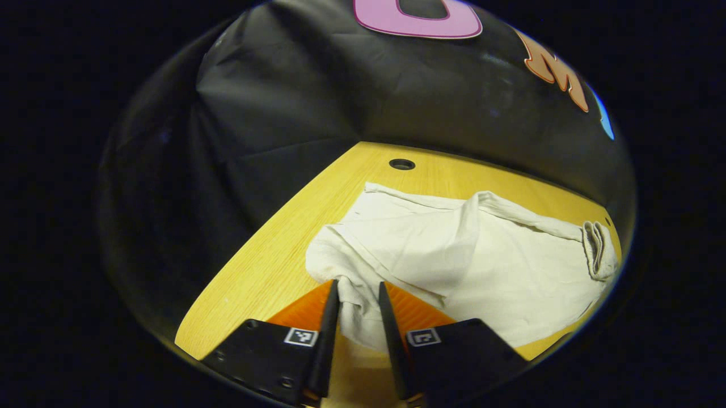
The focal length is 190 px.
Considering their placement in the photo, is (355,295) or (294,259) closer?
(355,295)

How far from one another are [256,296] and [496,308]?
218mm

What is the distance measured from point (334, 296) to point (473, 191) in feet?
0.99

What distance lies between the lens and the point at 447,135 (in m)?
0.37

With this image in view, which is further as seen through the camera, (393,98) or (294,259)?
(393,98)

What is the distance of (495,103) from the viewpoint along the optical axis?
0.826 feet

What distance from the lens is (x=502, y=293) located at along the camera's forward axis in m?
0.11

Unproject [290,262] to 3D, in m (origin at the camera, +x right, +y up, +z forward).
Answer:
(-0.075, -0.064, 0.170)

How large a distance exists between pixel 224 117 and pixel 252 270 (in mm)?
444

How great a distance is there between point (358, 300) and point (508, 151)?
49.4cm

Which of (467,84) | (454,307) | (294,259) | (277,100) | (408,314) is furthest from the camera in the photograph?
(277,100)

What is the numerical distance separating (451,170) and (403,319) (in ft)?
1.18

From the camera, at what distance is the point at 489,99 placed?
0.25 meters

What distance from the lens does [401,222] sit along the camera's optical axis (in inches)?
7.62

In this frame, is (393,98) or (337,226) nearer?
(337,226)

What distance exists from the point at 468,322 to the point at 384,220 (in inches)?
5.98

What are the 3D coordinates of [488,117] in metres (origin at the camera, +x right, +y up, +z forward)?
(0.283, 0.232, 0.286)

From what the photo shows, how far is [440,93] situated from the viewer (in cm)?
28.7

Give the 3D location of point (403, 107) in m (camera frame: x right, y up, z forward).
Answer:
(0.093, 0.258, 0.345)

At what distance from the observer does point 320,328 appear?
6.5 centimetres

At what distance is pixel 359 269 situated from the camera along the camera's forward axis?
0.15 metres

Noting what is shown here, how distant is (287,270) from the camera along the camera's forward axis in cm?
16.1

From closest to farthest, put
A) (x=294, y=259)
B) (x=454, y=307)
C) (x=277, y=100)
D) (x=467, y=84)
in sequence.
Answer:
(x=454, y=307), (x=294, y=259), (x=467, y=84), (x=277, y=100)
